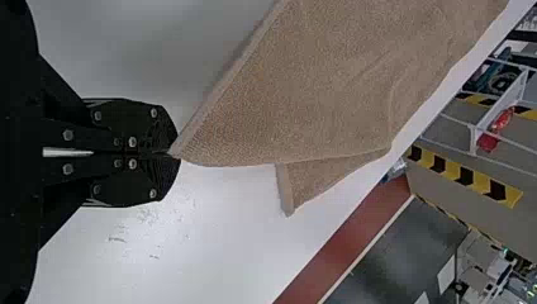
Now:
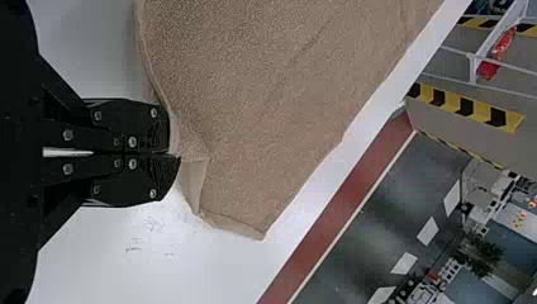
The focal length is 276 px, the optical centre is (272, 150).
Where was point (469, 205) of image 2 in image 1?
[464, 286]
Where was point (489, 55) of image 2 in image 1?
[489, 128]
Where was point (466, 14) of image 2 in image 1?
[466, 90]
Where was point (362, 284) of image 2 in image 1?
out of view
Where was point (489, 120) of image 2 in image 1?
[489, 193]
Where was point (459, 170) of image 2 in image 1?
[454, 245]
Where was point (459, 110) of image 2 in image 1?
[458, 179]
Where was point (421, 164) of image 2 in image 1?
[416, 231]
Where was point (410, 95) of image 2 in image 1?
[412, 158]
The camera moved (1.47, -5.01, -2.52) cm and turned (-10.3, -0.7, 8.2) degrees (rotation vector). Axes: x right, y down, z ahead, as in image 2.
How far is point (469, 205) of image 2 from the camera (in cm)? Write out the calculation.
Match in image 1: (464, 286)
Lens distortion: small
With the camera's turn undone = (464, 286) rotated by (10.3, 0.7, -8.2) degrees = (471, 203)
Disparity in x = 471 - 469 = 2 px, too small to triangulate
Estimated depth ≈ 728.6 cm
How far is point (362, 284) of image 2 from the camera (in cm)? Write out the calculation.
Match in image 1: out of view, so can't triangulate
Estimated depth ≈ 455.8 cm
